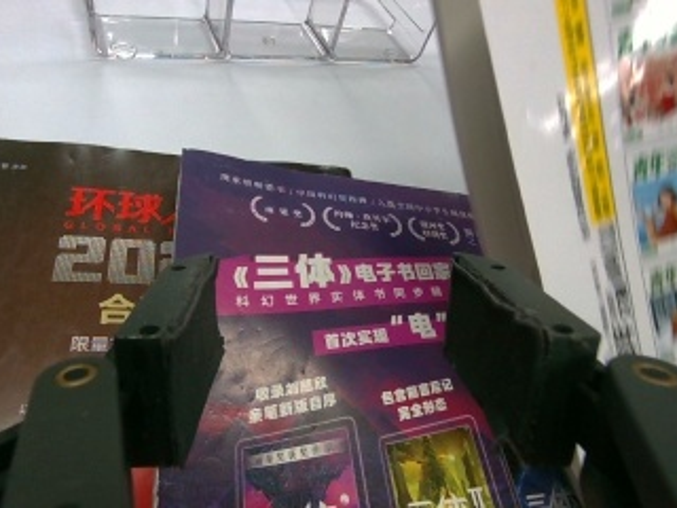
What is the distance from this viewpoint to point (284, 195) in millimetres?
208

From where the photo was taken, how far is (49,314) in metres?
0.160

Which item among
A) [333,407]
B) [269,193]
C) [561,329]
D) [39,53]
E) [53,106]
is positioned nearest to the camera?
[561,329]

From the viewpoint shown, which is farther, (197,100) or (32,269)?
(197,100)

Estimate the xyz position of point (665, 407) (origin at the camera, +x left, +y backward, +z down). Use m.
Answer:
(-0.041, -0.062, 0.019)

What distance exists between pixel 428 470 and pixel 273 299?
81 millimetres

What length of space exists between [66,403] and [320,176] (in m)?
0.179

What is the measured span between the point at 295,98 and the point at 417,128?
0.283 feet

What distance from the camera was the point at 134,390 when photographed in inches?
2.71

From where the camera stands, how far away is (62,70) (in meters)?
0.245

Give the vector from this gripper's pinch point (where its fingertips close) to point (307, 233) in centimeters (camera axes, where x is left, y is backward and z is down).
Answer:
(1.2, -8.6, -1.6)

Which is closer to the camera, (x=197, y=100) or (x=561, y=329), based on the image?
(x=561, y=329)

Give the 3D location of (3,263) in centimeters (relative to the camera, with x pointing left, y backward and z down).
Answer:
(13.0, -16.6, 0.4)

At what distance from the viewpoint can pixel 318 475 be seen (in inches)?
5.73

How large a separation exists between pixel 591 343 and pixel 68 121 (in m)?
0.246

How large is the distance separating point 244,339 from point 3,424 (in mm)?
81

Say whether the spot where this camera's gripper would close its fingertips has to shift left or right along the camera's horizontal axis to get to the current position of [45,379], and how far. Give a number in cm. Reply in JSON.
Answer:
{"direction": "left", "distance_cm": 4.0}

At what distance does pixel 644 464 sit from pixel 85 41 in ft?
1.064

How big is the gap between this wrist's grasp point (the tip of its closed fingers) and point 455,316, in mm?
30

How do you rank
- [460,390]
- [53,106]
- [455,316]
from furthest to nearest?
[53,106] → [460,390] → [455,316]

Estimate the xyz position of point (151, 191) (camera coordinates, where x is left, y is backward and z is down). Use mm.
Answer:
(89, -210, -30)

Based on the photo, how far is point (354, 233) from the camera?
0.691 ft

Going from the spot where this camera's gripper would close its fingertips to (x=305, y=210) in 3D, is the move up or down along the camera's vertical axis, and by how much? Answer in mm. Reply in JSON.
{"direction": "up", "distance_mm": 27}

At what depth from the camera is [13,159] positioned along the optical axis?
195 millimetres

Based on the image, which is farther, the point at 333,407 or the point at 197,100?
the point at 197,100

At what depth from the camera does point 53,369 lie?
0.064 metres

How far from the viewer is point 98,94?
0.242m
